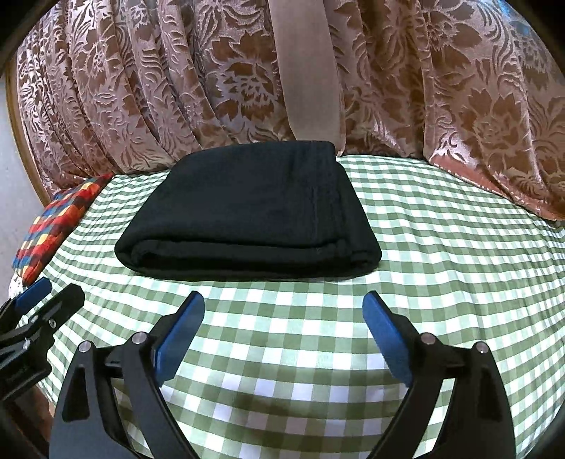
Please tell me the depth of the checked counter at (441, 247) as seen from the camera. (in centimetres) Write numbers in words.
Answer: twenty-two centimetres
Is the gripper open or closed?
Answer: It is open.
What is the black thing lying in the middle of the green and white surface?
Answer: It is a folded piece of black fabric, possibly a pair of pants.
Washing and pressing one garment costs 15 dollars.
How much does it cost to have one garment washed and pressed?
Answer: 15 dollars
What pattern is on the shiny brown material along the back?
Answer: It has a pattern of large leaves and flowers.
